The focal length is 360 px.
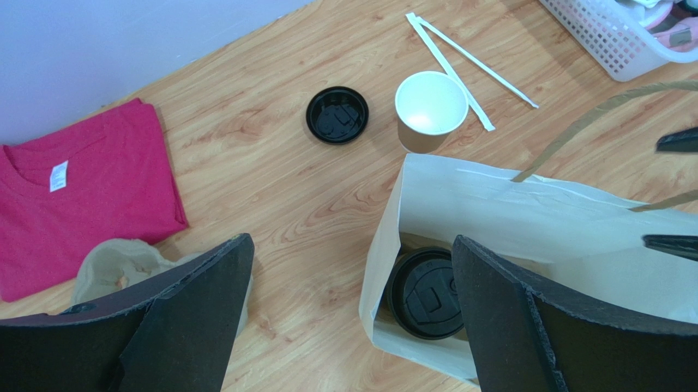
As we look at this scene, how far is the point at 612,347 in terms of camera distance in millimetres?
57

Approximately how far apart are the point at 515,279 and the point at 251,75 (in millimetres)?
548

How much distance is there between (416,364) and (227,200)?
0.33 m

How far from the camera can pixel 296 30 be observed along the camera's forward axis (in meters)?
0.58

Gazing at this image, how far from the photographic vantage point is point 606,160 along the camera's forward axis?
0.50 m

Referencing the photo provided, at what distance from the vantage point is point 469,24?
22.62 inches

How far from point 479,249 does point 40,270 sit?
1.864 ft

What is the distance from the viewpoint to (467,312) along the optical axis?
0.13m

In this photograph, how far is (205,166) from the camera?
51.1cm

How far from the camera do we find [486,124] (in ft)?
1.71

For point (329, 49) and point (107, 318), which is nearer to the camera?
point (107, 318)

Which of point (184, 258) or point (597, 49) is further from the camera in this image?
point (597, 49)

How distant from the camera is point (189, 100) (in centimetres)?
54.3

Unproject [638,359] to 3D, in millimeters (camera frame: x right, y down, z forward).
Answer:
(42, 24, 52)

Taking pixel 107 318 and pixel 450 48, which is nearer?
pixel 107 318

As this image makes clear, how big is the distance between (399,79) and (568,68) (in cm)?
26.4

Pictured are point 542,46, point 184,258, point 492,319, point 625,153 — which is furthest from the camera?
point 542,46

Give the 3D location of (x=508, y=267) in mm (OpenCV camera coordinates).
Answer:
(46, 21, 106)

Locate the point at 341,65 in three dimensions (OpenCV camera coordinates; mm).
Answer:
(-19, -211, 556)

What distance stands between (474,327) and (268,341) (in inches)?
14.92

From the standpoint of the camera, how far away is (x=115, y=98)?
0.54 meters

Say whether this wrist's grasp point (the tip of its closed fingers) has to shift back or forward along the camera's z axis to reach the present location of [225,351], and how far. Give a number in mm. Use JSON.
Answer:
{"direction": "back", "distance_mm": 31}

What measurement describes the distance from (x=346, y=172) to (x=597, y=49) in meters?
0.42

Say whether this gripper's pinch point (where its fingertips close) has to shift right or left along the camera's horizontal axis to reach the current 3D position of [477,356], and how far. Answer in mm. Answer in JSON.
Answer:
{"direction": "right", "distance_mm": 42}

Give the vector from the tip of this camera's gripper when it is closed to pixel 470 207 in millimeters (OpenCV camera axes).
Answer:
(95, -12, 139)

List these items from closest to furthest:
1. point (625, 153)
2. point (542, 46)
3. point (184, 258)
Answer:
1. point (184, 258)
2. point (625, 153)
3. point (542, 46)

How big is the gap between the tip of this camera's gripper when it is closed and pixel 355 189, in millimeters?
349
